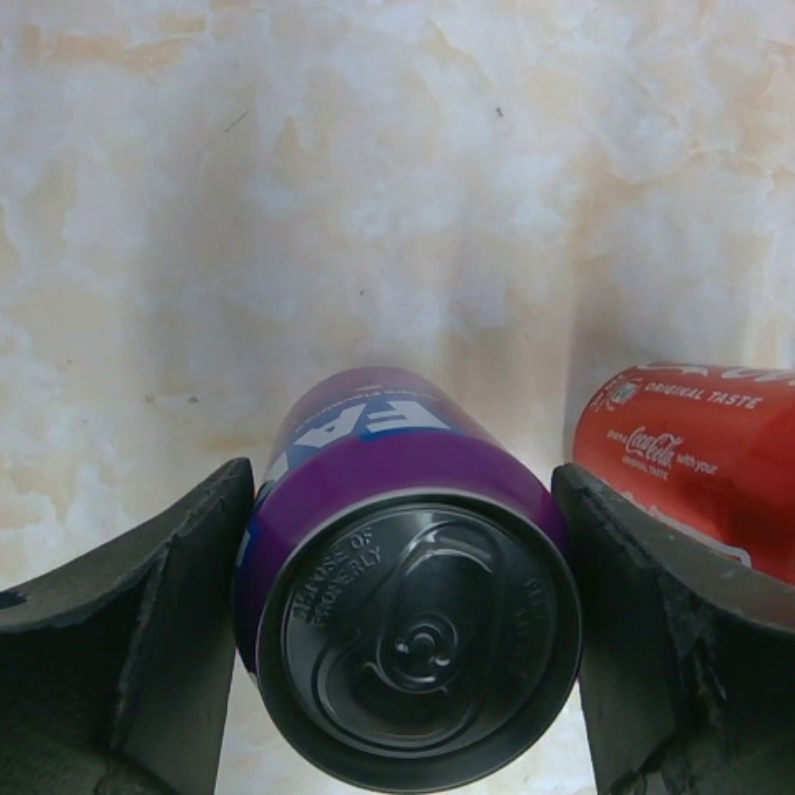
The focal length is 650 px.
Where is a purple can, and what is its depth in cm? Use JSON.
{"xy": [409, 613], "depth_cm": 10.3}
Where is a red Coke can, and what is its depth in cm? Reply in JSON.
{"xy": [789, 470], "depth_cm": 13.1}
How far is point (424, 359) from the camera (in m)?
0.229
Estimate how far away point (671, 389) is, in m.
0.187
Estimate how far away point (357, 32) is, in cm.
21.6
